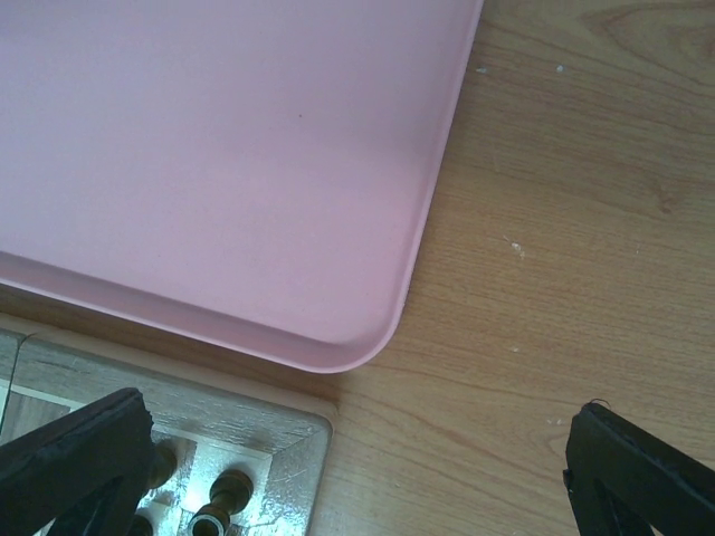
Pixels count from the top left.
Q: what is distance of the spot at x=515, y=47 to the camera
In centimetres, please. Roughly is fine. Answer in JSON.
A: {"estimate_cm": 20}
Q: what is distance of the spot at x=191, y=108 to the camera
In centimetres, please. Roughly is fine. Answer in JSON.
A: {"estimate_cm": 21}
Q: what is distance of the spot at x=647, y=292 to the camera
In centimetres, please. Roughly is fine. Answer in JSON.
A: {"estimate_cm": 20}
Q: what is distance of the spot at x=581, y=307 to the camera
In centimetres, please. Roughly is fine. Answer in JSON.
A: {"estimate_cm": 20}
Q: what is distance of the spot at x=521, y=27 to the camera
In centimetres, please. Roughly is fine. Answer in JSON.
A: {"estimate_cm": 20}
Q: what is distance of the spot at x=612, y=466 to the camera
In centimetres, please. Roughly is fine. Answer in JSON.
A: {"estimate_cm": 8}
